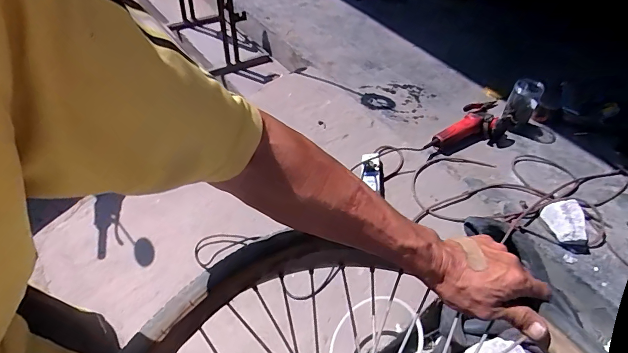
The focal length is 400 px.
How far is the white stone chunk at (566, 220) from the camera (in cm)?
116.0
